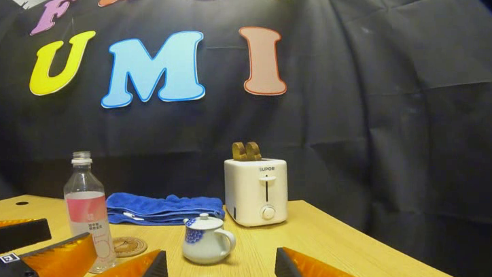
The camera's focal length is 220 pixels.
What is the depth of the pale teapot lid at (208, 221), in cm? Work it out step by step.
Real size ≈ 6.1 cm
Opposite edges: (184, 221), (222, 221)
Size in the image = 222 − 184 = 38 px
Distance = focal length × real size / size in the image = 220 × 6.1 / 38 = 35.3 cm
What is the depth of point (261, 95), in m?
0.690
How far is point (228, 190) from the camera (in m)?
0.571
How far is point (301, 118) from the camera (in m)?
0.698
